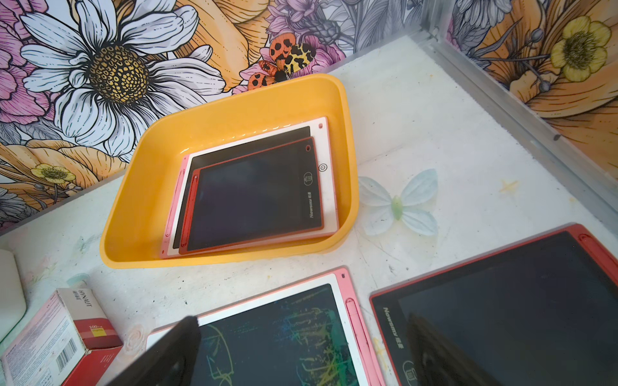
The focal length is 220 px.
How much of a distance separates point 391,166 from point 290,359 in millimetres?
262

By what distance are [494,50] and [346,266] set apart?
1.319ft

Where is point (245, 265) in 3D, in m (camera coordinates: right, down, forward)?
(-0.083, 0.085, 0.310)

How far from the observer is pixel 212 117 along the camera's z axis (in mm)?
387

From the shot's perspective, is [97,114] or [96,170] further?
[96,170]

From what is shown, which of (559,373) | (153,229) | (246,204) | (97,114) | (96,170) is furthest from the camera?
(96,170)

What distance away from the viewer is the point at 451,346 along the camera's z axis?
0.235 feet

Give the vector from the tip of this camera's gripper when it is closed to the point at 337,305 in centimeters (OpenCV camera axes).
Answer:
(3.9, 6.4, 16.0)

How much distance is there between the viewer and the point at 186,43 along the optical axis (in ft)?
1.192

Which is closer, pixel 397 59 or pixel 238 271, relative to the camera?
pixel 238 271

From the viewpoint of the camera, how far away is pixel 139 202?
0.352 metres

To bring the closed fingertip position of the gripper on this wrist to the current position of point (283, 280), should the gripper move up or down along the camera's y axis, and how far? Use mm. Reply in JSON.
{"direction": "down", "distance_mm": 47}

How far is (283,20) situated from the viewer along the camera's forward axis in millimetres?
380

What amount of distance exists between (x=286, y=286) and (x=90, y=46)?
1.473ft

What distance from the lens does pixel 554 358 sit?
0.631 feet

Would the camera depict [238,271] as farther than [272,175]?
No

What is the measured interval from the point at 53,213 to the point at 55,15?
393 mm

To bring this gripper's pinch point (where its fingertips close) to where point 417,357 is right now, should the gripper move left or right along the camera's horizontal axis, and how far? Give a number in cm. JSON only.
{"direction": "right", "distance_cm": 4.4}

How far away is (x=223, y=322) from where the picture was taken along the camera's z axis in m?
0.281

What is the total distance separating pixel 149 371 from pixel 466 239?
30.1 cm

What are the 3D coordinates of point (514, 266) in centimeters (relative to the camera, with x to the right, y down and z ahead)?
(22.2, 6.3, 22.7)

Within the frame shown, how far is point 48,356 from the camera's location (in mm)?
286

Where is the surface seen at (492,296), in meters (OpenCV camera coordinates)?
(0.194, 0.090, 0.221)

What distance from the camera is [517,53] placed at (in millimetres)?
318

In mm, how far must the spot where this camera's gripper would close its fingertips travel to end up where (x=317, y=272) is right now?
188

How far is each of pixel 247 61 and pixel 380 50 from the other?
25.3 cm

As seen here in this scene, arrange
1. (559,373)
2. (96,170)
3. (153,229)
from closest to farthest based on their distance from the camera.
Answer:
(559,373), (153,229), (96,170)
